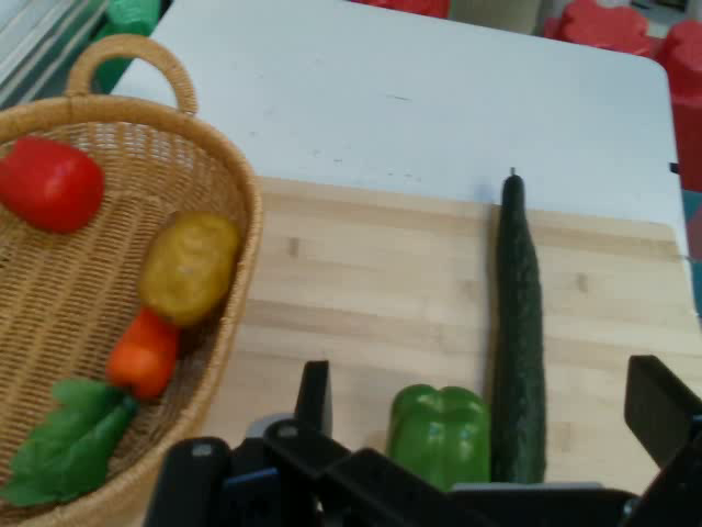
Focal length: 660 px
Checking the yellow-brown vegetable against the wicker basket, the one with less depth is the yellow-brown vegetable.
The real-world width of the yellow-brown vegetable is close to 58 mm.
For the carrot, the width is 39 mm.
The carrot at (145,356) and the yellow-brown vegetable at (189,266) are 65 mm apart.
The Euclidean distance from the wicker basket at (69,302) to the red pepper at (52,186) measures 88 mm.
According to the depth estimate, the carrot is 435 mm from the camera.
